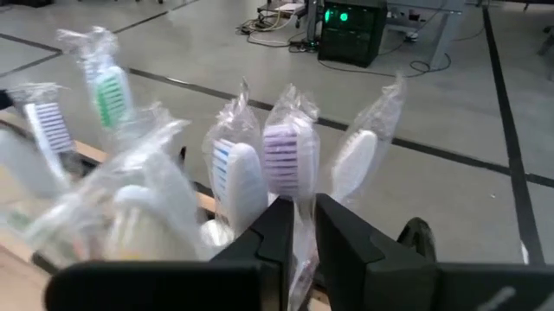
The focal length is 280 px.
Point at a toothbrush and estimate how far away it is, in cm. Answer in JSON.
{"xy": [352, 162], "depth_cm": 12.9}
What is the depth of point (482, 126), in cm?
186.6
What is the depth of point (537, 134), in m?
1.81
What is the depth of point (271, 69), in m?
2.41
